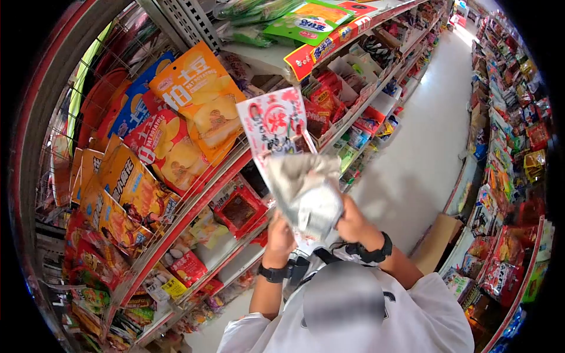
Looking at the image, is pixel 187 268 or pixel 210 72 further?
pixel 187 268

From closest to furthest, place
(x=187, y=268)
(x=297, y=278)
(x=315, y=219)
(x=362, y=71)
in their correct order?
(x=315, y=219) < (x=297, y=278) < (x=187, y=268) < (x=362, y=71)

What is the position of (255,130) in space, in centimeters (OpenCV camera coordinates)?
(-4.2, -7.5, 26.0)

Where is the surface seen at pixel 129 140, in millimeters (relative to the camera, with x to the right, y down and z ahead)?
(-343, -91, 288)

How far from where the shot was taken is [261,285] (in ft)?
1.081

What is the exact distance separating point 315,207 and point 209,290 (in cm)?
98.9

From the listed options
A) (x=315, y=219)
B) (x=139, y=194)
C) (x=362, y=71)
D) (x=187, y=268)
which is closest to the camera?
(x=315, y=219)

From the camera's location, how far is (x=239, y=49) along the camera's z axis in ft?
1.116

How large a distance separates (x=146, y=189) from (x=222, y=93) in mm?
256

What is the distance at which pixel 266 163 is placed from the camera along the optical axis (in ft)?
0.913

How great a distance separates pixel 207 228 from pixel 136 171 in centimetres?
37.8

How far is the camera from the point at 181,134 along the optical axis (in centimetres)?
31.4

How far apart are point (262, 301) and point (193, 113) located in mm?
402

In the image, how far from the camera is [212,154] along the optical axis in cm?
33.1

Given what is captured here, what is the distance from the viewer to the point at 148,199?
1.010 ft

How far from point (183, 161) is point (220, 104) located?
13.1 centimetres

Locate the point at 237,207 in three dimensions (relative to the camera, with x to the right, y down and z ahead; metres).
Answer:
(-0.167, 0.094, 0.640)

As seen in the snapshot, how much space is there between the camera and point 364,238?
0.945ft

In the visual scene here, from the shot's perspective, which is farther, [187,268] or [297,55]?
[187,268]

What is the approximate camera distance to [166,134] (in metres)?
0.293

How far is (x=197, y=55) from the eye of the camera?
0.275m

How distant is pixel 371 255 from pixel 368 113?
91.8 cm
